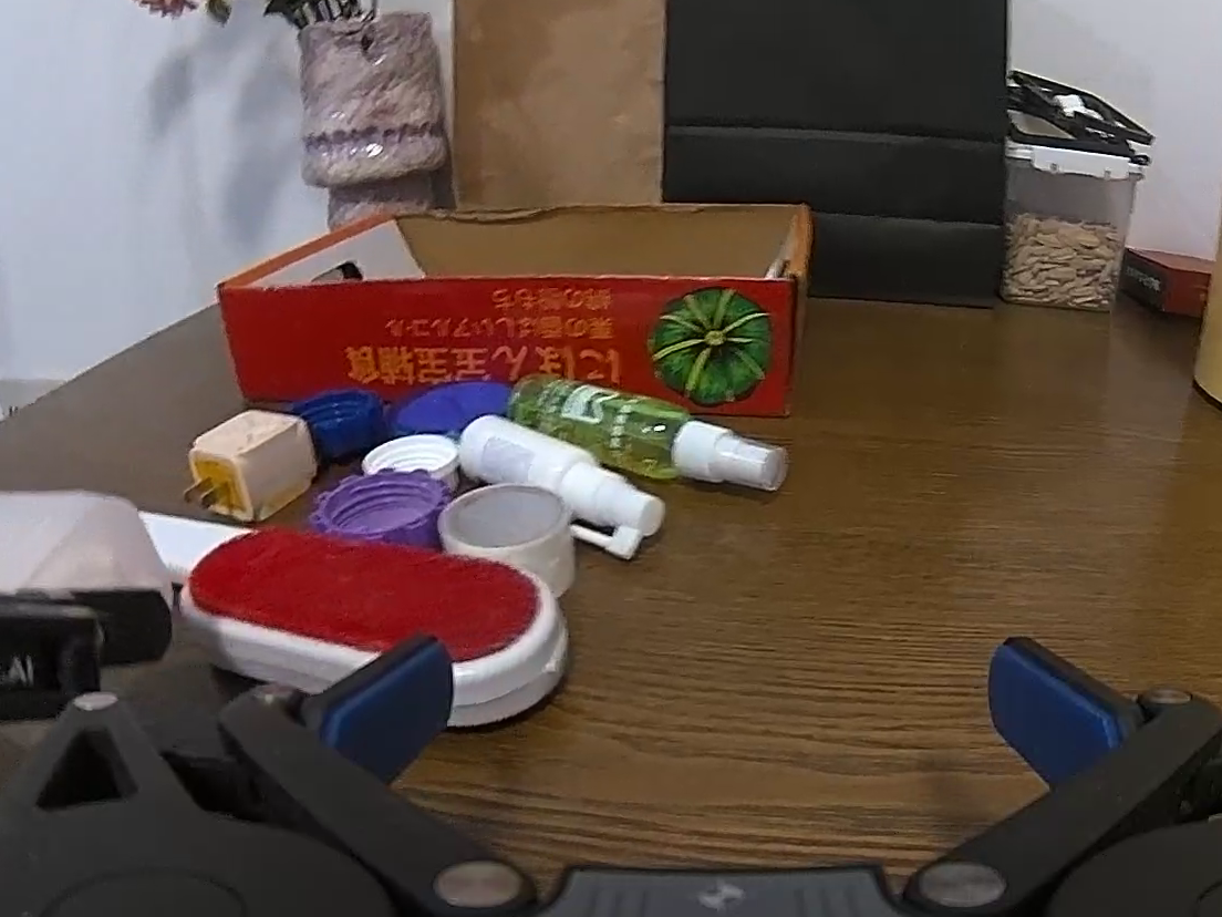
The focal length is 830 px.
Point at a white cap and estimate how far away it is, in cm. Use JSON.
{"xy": [706, 451], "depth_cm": 32.7}
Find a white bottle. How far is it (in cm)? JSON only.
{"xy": [497, 451], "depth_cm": 31.8}
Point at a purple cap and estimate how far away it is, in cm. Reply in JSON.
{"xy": [386, 506], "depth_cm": 28.9}
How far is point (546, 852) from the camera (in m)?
0.177
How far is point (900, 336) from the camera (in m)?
0.530
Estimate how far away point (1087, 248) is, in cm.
58.2
